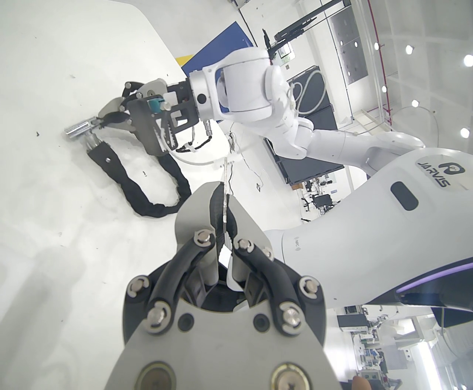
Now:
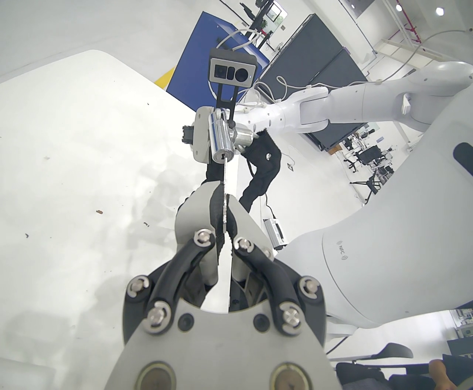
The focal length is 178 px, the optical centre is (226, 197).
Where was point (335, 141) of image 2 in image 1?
[299, 179]
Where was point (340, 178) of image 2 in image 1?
[295, 212]
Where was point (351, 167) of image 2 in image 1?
[306, 206]
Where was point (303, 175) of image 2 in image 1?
[266, 199]
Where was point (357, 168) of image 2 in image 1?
[309, 209]
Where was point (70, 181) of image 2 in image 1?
[87, 107]
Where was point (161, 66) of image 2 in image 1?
[172, 50]
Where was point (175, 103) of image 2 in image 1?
hidden
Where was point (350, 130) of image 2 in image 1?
[314, 174]
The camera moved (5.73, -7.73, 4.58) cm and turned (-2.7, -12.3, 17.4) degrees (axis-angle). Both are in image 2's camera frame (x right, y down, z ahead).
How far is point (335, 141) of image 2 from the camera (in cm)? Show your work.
Same point in image 1: (299, 179)
Lens distortion: small
With the camera's turn undone = (299, 179) rotated by (2.7, 12.3, -17.4) degrees = (337, 138)
Disparity in y = 138 - 141 = -3 px, too small to triangulate
Depth by eye ≈ 392.0 cm
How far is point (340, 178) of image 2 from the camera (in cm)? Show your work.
Same point in image 1: (295, 212)
Lens distortion: small
With the camera's turn undone = (295, 212) rotated by (2.7, 12.3, -17.4) degrees = (343, 175)
Disparity in x = 343 - 340 = 3 px, too small to triangulate
Depth by eye ≈ 419.9 cm
